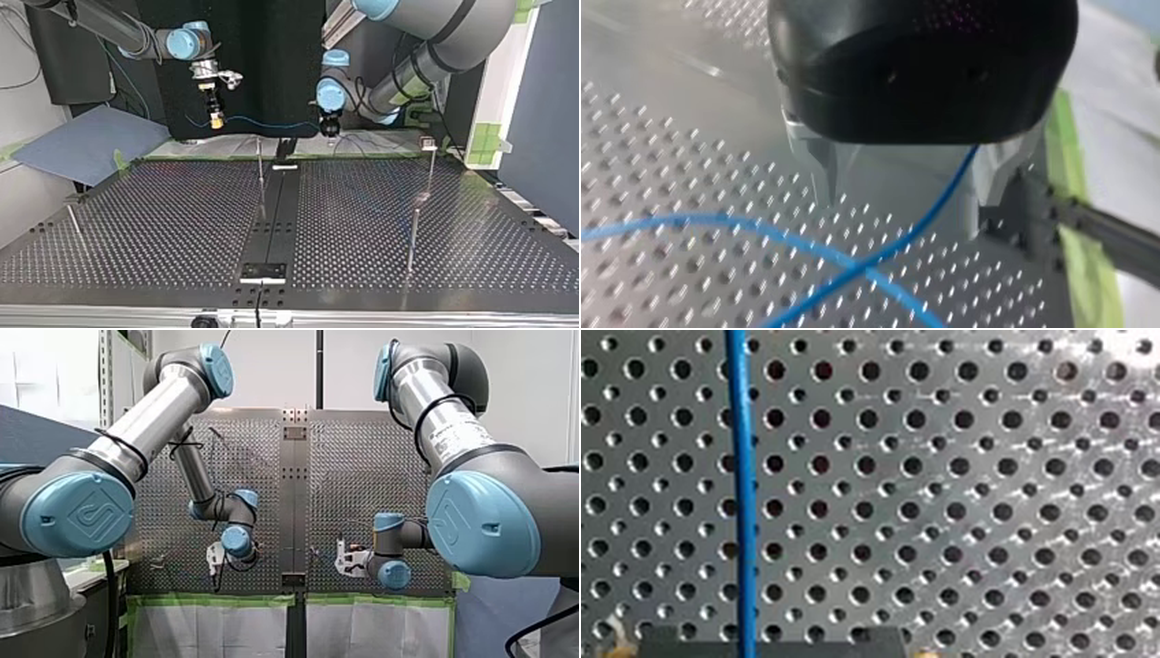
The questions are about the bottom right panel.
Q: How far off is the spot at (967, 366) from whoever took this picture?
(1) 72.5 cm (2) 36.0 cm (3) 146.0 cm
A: (2)
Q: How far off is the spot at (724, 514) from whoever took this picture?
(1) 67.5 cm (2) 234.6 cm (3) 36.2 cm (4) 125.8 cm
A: (3)
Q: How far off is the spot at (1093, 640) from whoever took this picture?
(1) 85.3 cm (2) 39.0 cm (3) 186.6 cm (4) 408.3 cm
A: (2)
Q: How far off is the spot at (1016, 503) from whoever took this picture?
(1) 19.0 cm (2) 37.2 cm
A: (2)
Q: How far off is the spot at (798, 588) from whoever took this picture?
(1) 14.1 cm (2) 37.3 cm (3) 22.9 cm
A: (2)
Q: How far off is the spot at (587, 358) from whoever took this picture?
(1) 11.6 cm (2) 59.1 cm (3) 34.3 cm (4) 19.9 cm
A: (3)
